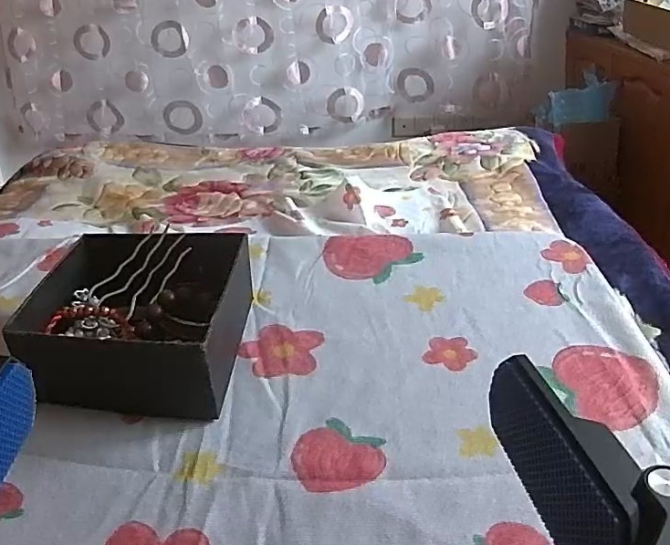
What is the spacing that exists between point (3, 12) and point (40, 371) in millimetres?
2210

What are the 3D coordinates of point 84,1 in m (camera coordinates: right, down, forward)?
(-0.959, -1.044, 1.840)

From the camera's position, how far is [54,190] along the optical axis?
3.953 ft

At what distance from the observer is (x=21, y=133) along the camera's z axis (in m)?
2.091

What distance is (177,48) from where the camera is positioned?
1978 mm

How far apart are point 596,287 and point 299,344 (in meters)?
0.234

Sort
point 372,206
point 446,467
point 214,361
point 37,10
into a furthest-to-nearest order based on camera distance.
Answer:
1. point 37,10
2. point 372,206
3. point 214,361
4. point 446,467

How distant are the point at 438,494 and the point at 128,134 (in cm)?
218.3

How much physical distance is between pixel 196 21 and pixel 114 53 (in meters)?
0.359

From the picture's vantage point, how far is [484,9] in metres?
1.940

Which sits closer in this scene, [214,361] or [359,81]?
[214,361]

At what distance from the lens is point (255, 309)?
406 mm

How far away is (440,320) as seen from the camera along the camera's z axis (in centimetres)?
38.6

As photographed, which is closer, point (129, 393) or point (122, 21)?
point (129, 393)

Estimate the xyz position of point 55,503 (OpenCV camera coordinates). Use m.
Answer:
(-0.140, 0.125, 0.250)

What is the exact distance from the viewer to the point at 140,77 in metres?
2.022

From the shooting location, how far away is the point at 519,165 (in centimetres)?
126.4

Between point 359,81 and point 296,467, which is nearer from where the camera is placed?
point 296,467

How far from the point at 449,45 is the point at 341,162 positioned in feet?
3.180

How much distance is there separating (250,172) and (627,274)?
35.84 inches

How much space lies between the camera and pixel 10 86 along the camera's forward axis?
78.01 inches

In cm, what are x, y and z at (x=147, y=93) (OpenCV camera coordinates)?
(-73.7, -70.4, 205.8)

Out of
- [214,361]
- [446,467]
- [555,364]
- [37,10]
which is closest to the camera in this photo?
[446,467]
